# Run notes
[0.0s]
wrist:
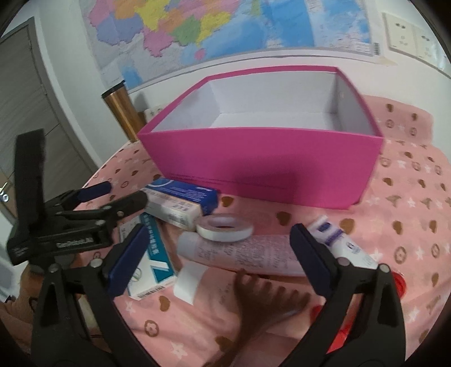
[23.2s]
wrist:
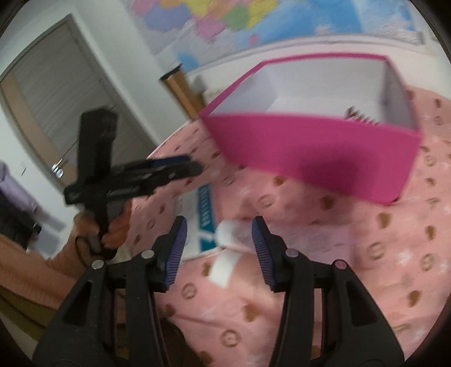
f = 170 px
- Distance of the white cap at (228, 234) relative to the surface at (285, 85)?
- 36.1 centimetres
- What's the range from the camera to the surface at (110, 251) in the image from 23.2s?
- 19.9 centimetres
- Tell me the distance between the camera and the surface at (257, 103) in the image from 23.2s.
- 35.2 centimetres
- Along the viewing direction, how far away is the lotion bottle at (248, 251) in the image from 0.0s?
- 14.7 centimetres
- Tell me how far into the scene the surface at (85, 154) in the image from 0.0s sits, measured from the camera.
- 112.4 centimetres
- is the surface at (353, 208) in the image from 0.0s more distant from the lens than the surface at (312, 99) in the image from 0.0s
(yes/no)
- No
